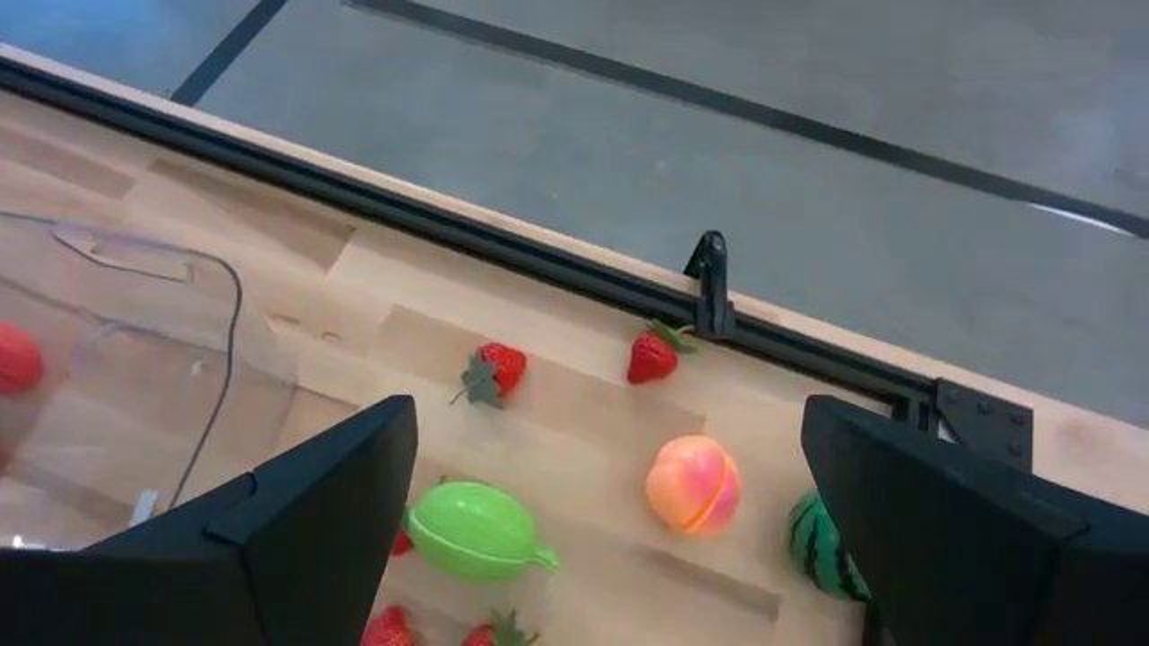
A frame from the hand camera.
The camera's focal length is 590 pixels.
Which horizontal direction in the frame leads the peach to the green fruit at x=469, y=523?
left
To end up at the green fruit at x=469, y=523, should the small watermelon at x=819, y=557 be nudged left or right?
left
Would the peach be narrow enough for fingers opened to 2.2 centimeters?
nope
